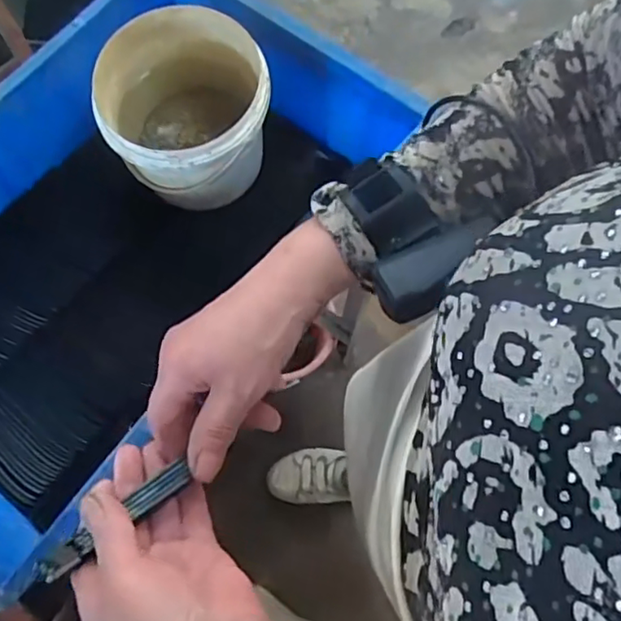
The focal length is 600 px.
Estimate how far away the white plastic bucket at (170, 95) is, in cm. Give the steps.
Edges: (184, 4), (184, 209)
Real size ≈ 20.2 cm
Apparent size = 209 - 4 = 205 px
Distance = focal length · real size / apparent size = 600 · 20.2 / 205 = 59.1 cm
